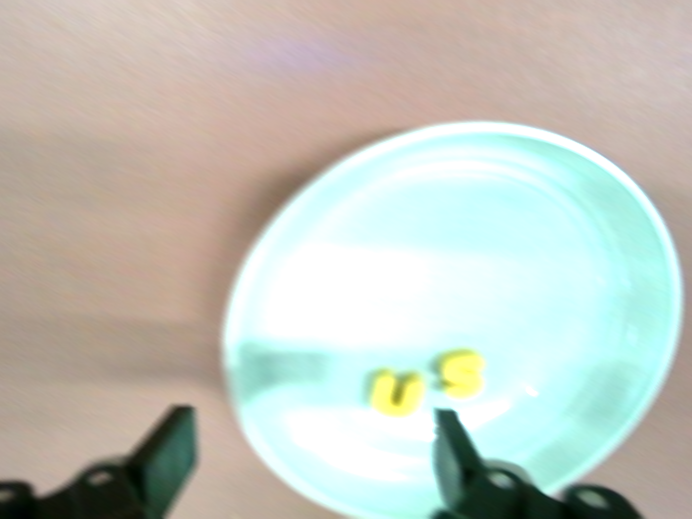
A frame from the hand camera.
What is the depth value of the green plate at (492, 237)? 196 mm
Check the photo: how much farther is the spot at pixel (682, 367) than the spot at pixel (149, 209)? 43 mm
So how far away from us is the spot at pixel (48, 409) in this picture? 220 mm
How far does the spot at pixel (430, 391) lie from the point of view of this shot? 222 mm
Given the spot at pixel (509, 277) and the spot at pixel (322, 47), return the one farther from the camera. the spot at pixel (509, 277)
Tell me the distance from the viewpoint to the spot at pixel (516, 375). 222 mm
